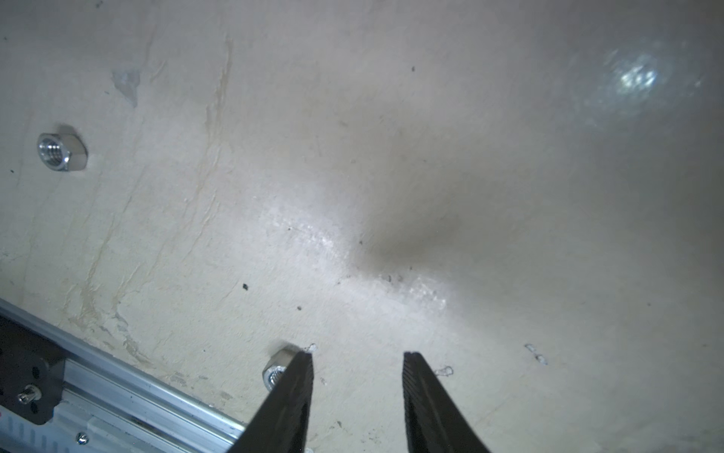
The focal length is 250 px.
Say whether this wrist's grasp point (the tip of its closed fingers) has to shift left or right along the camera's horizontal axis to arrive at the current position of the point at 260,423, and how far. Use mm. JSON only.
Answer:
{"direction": "left", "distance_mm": 25}

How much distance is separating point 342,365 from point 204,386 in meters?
0.107

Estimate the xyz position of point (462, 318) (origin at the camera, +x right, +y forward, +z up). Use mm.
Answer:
(59, 142, -49)

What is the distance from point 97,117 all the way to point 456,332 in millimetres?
233

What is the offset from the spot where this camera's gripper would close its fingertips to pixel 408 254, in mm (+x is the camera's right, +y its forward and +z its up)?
(27, 42, 36)

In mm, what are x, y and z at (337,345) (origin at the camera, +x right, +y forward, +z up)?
(-13, 158, -70)

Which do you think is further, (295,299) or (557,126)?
(295,299)

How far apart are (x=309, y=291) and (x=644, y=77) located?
0.180 m

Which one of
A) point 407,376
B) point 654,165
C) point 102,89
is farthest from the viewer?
point 102,89

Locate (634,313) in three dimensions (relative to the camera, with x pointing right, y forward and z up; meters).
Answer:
(0.139, 0.128, -0.042)

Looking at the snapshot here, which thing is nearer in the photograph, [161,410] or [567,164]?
[567,164]

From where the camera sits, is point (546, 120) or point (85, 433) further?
point (85, 433)

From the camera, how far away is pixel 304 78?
0.403 feet

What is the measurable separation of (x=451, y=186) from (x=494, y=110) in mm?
36

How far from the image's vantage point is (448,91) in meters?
0.116

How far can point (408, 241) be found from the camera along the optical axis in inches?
5.33

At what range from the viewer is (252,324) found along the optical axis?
16.3 centimetres

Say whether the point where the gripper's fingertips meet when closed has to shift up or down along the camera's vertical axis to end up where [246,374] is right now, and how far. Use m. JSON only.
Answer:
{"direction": "down", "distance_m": 0.045}

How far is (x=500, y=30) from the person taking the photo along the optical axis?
4.23 inches

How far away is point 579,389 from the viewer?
0.142 meters

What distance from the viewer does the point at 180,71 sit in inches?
5.14

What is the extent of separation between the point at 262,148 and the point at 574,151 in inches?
5.86

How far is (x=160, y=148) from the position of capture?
0.143 meters

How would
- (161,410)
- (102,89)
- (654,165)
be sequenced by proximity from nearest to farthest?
1. (654,165)
2. (102,89)
3. (161,410)

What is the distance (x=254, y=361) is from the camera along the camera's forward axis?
0.171 m

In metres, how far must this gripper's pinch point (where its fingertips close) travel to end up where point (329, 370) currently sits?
0.080

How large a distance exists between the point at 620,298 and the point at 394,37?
16.1 cm
